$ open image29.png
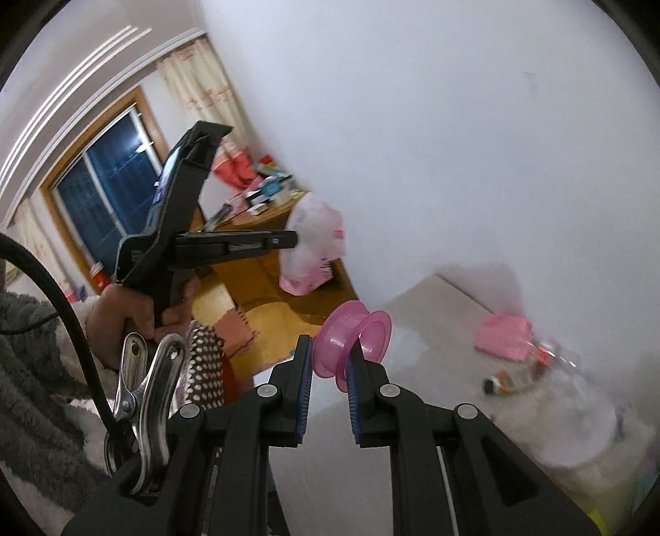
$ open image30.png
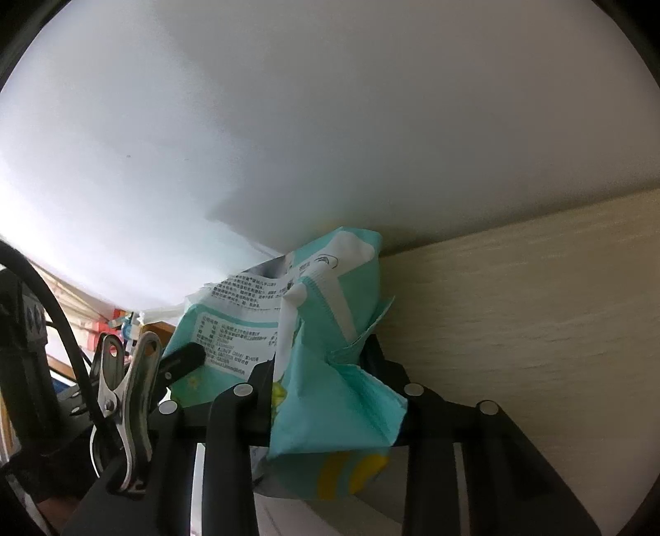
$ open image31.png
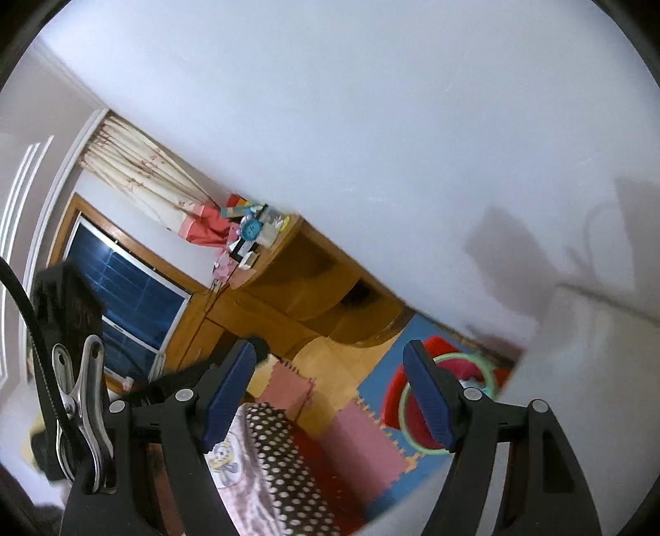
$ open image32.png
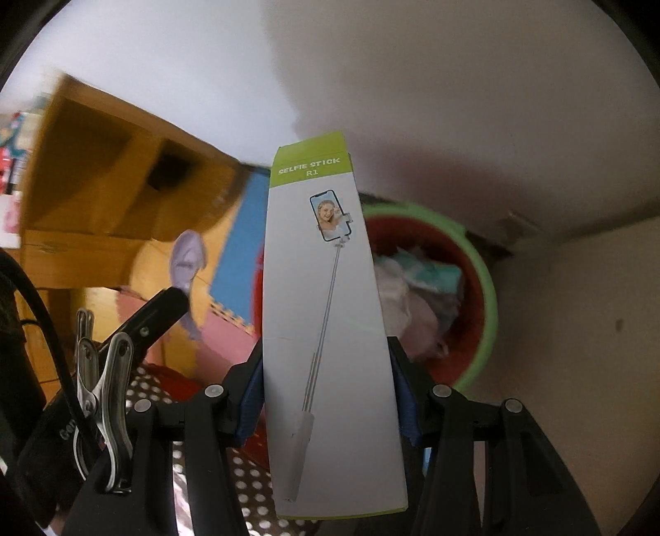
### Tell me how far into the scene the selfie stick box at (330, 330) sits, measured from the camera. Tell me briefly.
Approximately 10.1cm.

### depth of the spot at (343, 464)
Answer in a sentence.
It's about 7.5cm away.

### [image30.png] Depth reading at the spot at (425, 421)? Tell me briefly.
About 6.9cm from the camera.

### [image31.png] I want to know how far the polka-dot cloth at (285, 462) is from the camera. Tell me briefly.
82.7cm from the camera.

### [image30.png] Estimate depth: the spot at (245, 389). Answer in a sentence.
I'd say 8.5cm.

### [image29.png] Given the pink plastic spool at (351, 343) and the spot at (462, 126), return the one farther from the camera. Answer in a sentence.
It would be the spot at (462, 126).

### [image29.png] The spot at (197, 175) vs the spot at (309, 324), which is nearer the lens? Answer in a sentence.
The spot at (197, 175) is closest.

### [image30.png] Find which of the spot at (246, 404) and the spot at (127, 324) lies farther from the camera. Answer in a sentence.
The spot at (127, 324) is the farther one.

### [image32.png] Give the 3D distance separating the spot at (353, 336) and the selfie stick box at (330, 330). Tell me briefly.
Roughly 1.0cm.

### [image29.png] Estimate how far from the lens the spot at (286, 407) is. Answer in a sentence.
It's roughly 7.6cm from the lens.

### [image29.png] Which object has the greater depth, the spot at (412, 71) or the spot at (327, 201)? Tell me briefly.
The spot at (327, 201), by depth.

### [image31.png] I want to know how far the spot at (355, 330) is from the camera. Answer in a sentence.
The spot at (355, 330) sits about 150.3cm away.

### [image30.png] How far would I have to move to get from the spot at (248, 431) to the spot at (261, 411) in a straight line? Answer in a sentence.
The distance is about 1.0cm.

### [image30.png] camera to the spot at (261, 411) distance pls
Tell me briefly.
7.9cm or so.

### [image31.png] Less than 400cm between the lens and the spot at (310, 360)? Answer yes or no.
Yes

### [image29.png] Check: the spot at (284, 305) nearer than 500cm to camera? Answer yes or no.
Yes

